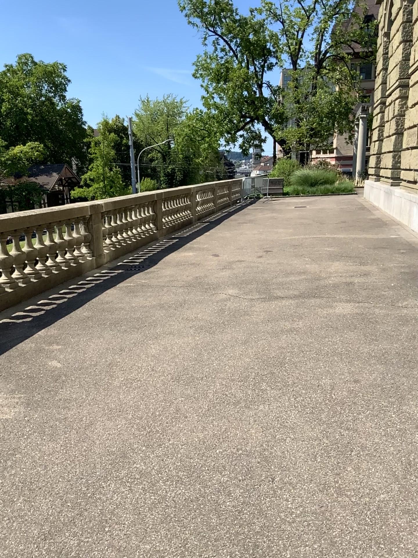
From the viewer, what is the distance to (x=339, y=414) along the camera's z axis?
279 cm

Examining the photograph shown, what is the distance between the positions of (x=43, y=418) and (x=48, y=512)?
901 millimetres

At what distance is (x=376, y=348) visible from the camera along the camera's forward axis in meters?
3.75

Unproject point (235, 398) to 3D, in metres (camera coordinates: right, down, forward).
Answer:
(0.18, 0.83, 3.05)

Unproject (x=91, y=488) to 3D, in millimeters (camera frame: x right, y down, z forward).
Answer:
(-567, 1045, 2250)

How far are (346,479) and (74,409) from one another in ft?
5.67

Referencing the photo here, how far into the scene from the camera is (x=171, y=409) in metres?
2.94

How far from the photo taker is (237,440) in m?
2.58

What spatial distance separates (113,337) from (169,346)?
64 centimetres

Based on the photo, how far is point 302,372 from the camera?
340 cm

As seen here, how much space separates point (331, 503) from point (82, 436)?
143 centimetres

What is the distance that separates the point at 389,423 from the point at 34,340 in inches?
128

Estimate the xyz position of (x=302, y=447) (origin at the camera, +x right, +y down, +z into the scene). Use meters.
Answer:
(0.51, 0.93, 2.49)

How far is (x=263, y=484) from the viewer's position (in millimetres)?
2215

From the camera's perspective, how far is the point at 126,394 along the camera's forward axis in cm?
318

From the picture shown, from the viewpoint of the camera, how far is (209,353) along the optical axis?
3832 millimetres

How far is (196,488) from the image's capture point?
2211mm
